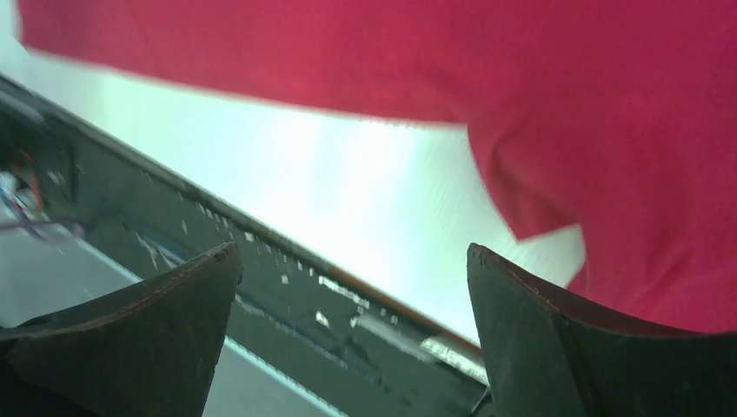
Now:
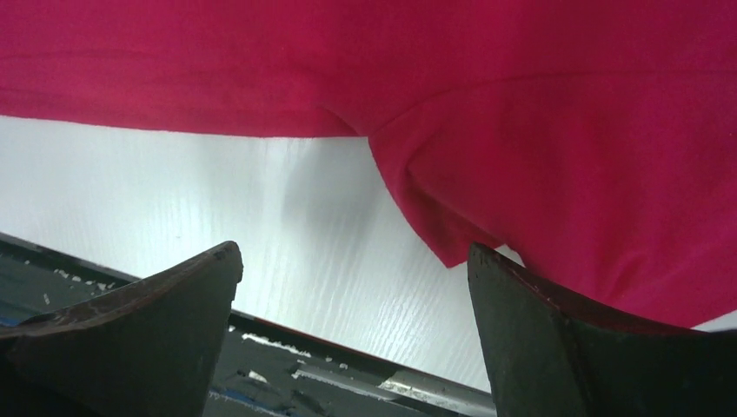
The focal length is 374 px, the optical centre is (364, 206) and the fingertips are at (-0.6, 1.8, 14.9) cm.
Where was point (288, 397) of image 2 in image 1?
[342, 342]
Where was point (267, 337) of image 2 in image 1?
[337, 282]
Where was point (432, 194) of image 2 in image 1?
[517, 175]
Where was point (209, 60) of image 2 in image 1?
[360, 61]
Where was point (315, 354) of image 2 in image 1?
[373, 303]
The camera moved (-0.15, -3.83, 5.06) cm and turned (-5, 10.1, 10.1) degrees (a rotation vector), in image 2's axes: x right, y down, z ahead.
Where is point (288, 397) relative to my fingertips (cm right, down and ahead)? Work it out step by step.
Same point in image 1: (342, 342)
Lens distortion: small
With the camera's turn undone = (342, 342) rotated by (5, -10.1, -10.1) degrees = (298, 316)
Disparity in y = 316 − 397 = -81 px
Pixels from centre = 316 − 206 = 110 px
Depth = (focal length × move down − pixels from centre × move ahead) ÷ disparity = (374 × (-3.83) − 110 × 5.06) ÷ (-81) = (-1432.42 − 556.6) ÷ (-81) = -1989.02 ÷ (-81) = 24.6 cm
Right of the camera ≈ -5.1 cm
Down from the camera ≈ 12.7 cm
From the fingertips = (right, down, depth) − fingertips = (-5.1, 12.7, 24.6) − (-0.6, 1.8, 14.9) = (-4.5, 10.9, 9.7) cm
If I closed now, would that point be between the fingertips? no
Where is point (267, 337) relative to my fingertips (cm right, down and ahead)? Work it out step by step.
Same point in image 1: (337, 282)
Lens distortion: small
With the camera's turn undone = (337, 282) rotated by (5, -10.1, -10.1) degrees = (282, 260)
Disparity in y = 260 − 337 = -77 px
Pixels from centre = 260 − 206 = 54 px
Depth = (focal length × move down − pixels from centre × move ahead) ÷ disparity = (374 × (-3.83) − 54 × 5.06) ÷ (-77) = (-1432.42 − 273.24) ÷ (-77) = -1705.66 ÷ (-77) = 22.2 cm
Right of the camera = (x − centre x) × depth ÷ focal length = (267 − 364) × 22.2 ÷ 374 = -5.8 cm
Down from the camera = (y − centre y) × depth ÷ focal length = (337 − 206) × 22.2 ÷ 374 = 7.8 cm
From the fingertips = (right, down, depth) − fingertips = (-5.8, 7.8, 22.2) − (-0.6, 1.8, 14.9) = (-5.2, 6.0, 7.3) cm
If I closed now, would that point be between the fingertips? no
